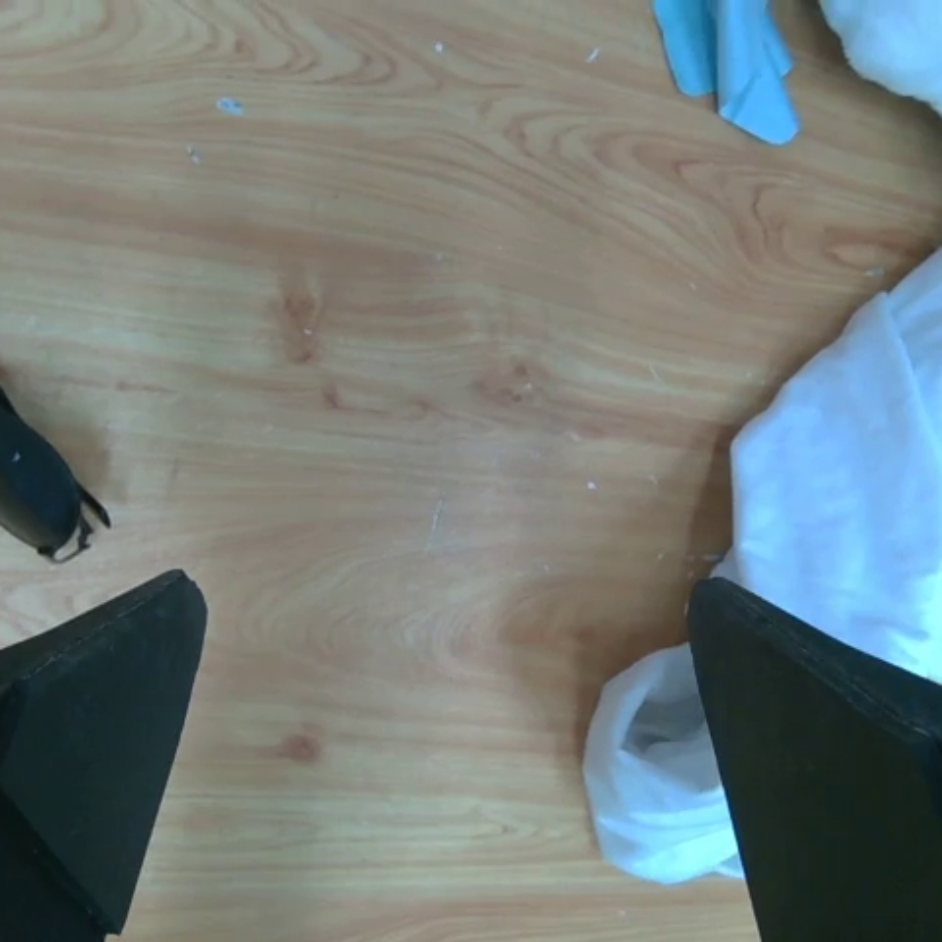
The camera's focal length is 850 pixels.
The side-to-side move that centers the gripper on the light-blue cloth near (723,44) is 10.6 cm to the right.
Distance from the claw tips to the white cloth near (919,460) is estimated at 25.6 cm.
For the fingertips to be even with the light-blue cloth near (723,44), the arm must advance 26.9 cm.
